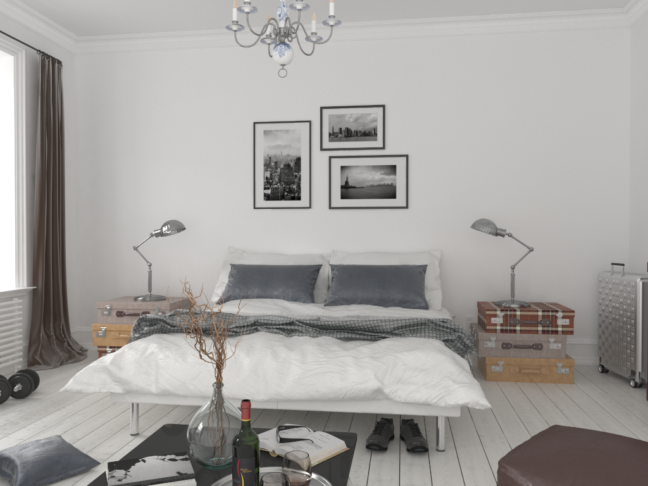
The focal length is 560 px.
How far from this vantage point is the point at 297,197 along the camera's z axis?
5.20 m

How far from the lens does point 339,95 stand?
514 centimetres

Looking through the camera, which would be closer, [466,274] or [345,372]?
[345,372]

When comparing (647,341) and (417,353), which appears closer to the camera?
(417,353)

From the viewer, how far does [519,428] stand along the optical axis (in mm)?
3240

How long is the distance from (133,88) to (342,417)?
12.4 ft

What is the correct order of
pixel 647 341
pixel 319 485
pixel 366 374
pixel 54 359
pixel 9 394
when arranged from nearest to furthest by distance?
pixel 319 485 < pixel 366 374 < pixel 9 394 < pixel 647 341 < pixel 54 359

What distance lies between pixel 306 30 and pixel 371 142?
1.19 m

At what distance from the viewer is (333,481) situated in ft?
5.95

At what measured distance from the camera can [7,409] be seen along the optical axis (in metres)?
3.60

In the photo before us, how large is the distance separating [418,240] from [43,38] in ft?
12.5

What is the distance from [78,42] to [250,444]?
5067 millimetres

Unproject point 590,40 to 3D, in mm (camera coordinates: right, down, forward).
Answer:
(2298, -1742, 4834)

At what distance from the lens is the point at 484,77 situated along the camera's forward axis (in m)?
4.96

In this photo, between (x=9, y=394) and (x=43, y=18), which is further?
(x=43, y=18)

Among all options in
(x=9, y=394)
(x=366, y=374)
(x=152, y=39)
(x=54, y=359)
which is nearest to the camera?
(x=366, y=374)

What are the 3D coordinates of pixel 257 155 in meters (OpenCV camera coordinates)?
(-0.62, -0.82, 5.24)

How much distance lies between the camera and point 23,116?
15.6 ft

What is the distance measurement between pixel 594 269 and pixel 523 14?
228 cm

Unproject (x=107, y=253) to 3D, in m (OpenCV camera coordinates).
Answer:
(-2.11, 0.10, 5.47)

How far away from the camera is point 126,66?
5422 millimetres

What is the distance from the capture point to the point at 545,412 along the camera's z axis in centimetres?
353

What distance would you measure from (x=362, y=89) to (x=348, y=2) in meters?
0.79
